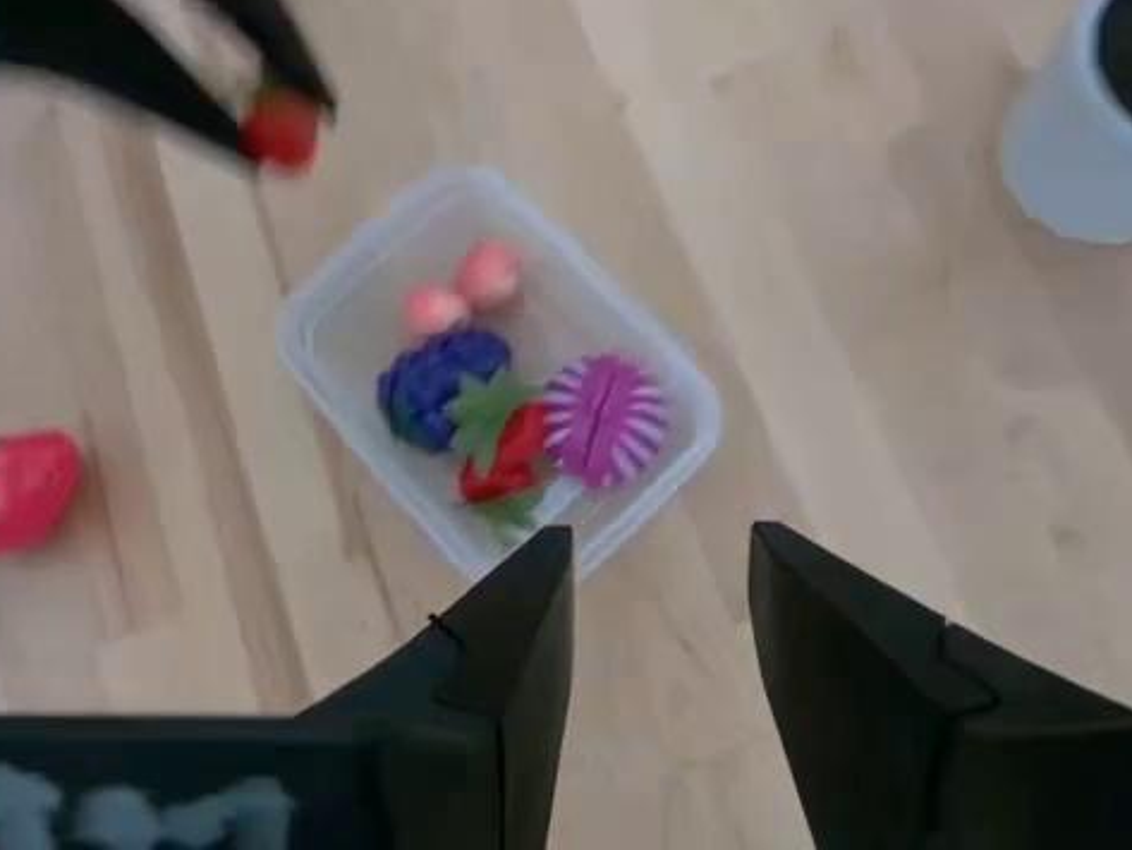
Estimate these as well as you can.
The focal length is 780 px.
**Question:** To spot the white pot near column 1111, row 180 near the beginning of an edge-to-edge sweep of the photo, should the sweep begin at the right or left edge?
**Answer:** Right

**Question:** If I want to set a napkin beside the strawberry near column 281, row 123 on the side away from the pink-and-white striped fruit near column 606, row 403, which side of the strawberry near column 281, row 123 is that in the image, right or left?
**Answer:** Left

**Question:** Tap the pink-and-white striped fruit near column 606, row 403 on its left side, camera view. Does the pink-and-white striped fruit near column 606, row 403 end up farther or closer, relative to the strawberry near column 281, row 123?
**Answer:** Farther

